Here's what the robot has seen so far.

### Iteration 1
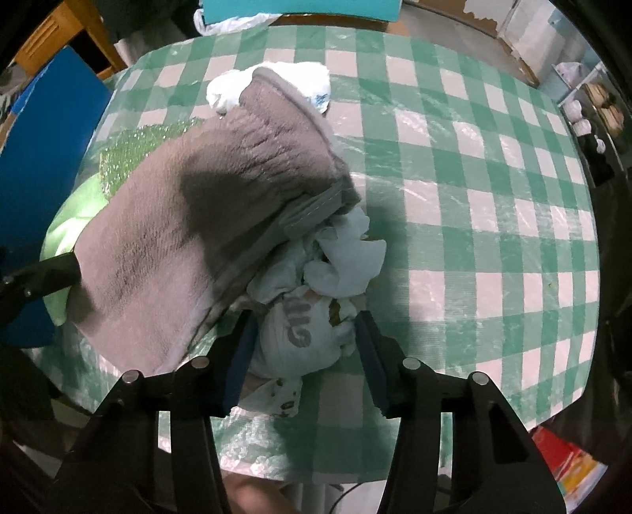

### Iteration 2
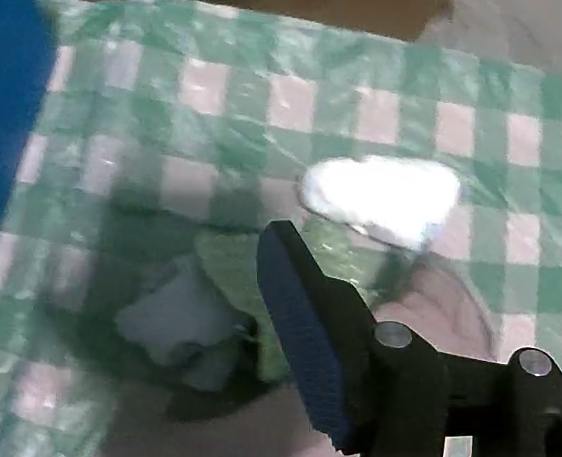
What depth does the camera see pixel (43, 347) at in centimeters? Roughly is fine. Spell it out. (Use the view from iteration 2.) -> twenty-six centimetres
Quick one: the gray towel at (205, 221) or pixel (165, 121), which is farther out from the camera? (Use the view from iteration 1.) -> pixel (165, 121)

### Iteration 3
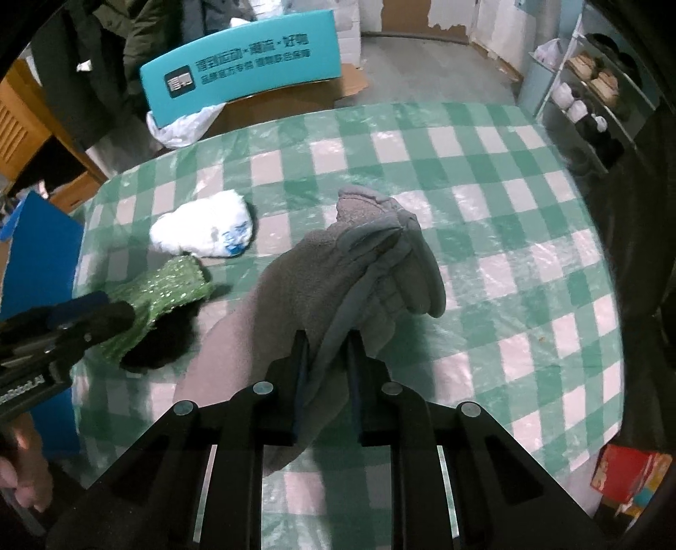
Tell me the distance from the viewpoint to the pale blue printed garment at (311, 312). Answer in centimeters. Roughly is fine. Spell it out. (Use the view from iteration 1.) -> eleven centimetres
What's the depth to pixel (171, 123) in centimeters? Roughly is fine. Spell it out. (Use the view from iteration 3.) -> thirty-five centimetres

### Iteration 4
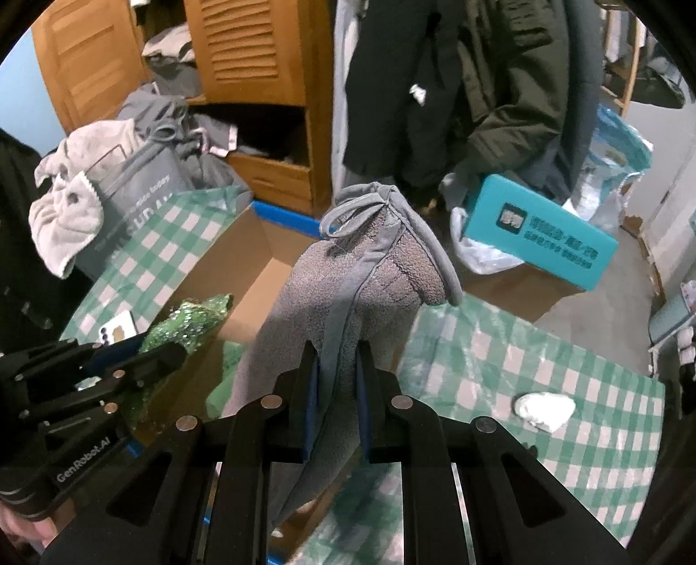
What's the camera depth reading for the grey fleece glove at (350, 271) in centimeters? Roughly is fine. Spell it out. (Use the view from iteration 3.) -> twelve centimetres

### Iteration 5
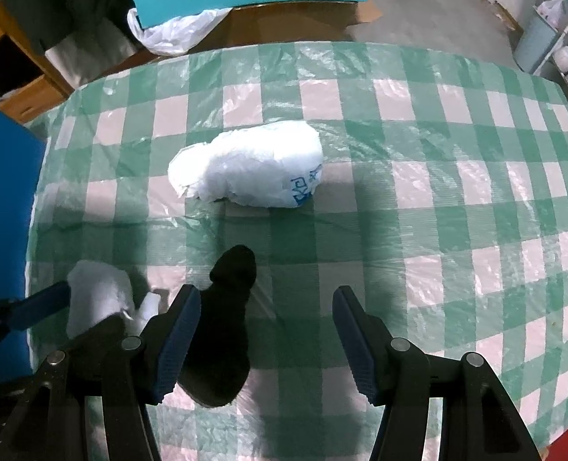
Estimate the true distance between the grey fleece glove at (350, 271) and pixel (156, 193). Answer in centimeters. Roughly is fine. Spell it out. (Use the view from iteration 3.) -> twenty-four centimetres
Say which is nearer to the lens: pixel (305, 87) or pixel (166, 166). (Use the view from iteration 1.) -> pixel (166, 166)

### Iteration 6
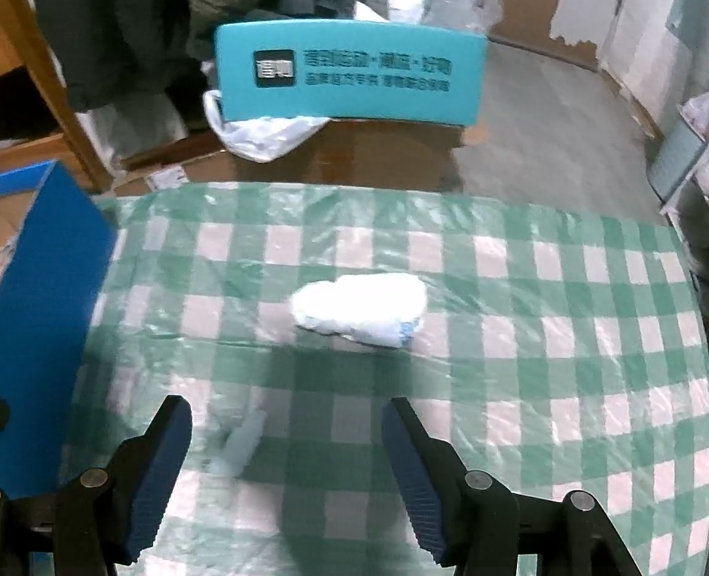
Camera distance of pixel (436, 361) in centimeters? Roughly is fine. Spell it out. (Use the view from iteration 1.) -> fourteen centimetres
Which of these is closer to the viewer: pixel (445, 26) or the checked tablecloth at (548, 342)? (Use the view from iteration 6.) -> the checked tablecloth at (548, 342)
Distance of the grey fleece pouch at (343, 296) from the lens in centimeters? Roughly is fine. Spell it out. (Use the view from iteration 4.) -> eleven centimetres
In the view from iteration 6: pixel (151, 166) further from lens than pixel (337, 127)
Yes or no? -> yes
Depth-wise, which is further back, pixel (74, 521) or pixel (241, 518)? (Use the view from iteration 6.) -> pixel (241, 518)
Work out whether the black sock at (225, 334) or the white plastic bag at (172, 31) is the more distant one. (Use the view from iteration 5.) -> the white plastic bag
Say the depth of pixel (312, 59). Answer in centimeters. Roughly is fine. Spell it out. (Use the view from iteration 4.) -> forty-nine centimetres
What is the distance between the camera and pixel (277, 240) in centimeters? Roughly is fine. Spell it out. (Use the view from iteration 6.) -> thirty-one centimetres
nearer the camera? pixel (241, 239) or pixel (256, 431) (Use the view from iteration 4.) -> pixel (256, 431)
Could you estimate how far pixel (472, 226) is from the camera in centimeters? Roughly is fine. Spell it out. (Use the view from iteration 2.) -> thirty-four centimetres
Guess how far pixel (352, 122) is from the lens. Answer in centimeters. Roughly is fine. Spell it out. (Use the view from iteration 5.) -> eighteen centimetres
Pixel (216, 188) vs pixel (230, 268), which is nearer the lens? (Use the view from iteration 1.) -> pixel (216, 188)
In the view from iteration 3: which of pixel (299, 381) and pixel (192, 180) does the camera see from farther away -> pixel (192, 180)
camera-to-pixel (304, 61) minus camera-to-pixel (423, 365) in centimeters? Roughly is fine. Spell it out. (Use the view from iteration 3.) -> fifteen centimetres
